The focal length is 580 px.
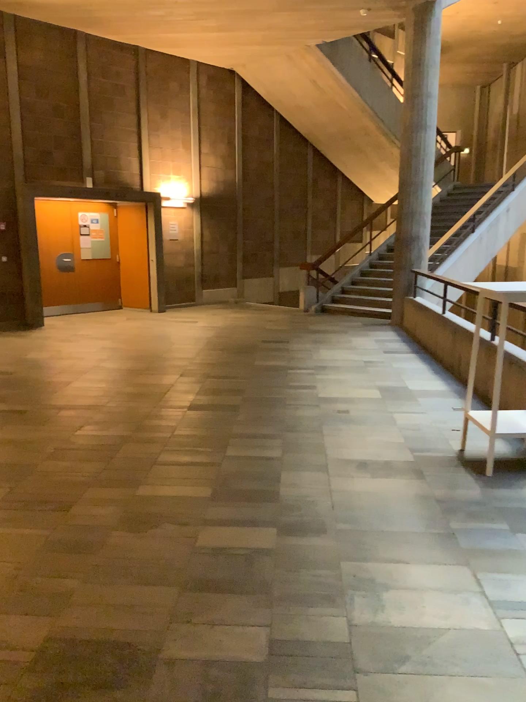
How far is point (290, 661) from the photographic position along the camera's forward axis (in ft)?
6.88

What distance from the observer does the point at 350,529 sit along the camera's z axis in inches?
119

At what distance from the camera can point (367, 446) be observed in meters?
4.16

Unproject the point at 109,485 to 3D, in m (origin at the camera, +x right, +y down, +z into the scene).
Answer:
(-0.92, 0.86, 3.54)

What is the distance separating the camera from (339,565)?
2693mm

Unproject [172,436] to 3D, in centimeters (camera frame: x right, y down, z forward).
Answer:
(-67, 69, 437)

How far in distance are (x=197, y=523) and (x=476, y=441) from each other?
7.14 feet

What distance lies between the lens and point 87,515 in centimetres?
316

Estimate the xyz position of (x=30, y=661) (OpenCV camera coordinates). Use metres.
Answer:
(-0.83, 1.14, 2.09)

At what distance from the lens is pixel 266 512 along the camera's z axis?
3.19 m

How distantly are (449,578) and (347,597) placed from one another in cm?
49

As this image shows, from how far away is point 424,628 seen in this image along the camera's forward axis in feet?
7.44

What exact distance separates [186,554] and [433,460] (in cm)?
190

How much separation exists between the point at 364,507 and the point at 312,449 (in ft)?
2.93

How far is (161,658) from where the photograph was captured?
2.11 metres

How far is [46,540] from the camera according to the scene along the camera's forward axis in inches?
114

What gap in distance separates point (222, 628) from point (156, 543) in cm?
73
